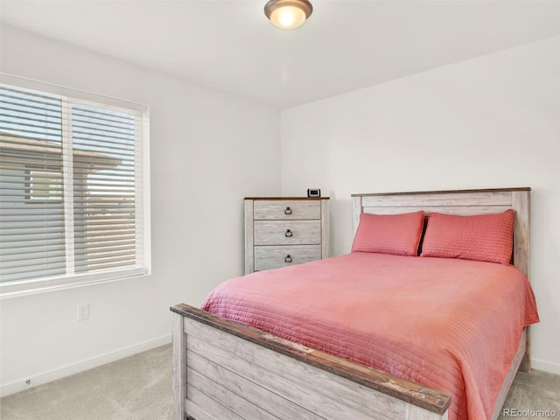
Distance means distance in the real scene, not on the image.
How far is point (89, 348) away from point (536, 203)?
3392 millimetres

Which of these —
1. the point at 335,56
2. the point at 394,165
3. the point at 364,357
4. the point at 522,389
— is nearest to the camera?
the point at 364,357

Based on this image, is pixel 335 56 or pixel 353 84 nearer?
pixel 335 56

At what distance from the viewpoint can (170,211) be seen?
2977 millimetres

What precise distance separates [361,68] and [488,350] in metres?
2.33

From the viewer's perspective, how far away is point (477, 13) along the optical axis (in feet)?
6.75

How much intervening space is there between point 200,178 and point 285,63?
1.29 metres

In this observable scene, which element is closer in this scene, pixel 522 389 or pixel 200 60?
pixel 522 389

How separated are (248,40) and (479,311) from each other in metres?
2.13

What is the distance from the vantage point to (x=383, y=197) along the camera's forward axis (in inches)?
123

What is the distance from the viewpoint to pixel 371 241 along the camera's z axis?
2826 mm

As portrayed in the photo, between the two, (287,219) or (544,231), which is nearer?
(544,231)

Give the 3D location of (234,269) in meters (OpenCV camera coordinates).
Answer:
(-0.47, 0.62, 3.50)

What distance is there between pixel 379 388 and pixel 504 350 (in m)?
0.90

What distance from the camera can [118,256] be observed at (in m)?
2.71

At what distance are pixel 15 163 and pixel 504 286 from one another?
9.88ft

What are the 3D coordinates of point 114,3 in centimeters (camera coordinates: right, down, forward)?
(-94, -117, 193)

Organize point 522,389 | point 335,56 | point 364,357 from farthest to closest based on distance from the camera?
point 335,56 > point 522,389 > point 364,357

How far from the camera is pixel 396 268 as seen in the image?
2.14 m

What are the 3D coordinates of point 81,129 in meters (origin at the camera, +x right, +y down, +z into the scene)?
(-1.45, -0.59, 2.49)

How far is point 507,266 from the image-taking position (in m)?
2.23

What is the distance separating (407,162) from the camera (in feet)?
10.0

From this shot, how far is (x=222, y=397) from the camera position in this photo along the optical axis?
60.1 inches
